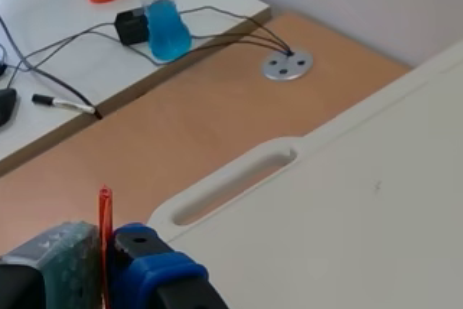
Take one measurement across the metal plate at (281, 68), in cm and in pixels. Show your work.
Real size: about 7.2 cm
Opposite edges: (263, 65), (312, 65)
Size in the image = 312 - 263 = 49 px
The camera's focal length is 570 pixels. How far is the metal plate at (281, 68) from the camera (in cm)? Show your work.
Depth = focal length * real size / size in the image = 570 * 7.2 / 49 = 83.8 cm
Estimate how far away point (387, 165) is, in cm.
37.6
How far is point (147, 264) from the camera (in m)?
0.104
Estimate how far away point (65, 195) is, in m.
0.793
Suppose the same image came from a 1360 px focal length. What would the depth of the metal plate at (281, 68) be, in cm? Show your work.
Depth = focal length * real size / size in the image = 1360 * 7.2 / 49 = 199.8 cm
